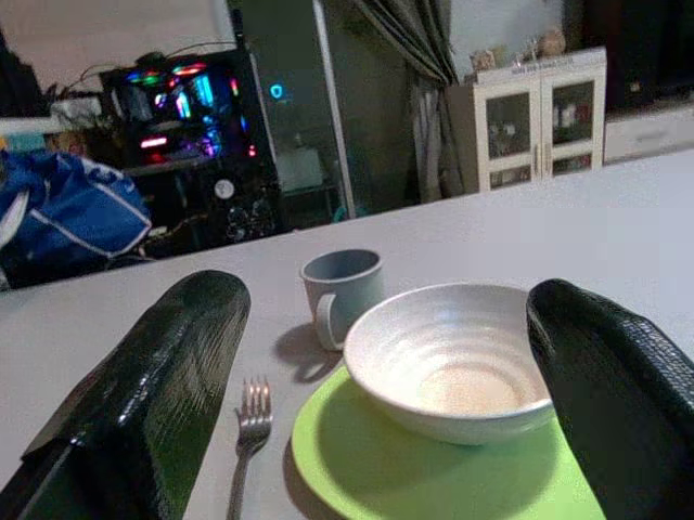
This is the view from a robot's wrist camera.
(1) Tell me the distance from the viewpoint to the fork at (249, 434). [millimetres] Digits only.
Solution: 312
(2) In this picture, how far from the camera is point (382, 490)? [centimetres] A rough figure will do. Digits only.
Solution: 24
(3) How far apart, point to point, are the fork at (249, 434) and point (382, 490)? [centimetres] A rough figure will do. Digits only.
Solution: 11
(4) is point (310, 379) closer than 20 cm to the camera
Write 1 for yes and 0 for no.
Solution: 0
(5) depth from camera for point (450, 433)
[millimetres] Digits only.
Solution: 239
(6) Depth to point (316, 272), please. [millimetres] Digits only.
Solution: 432
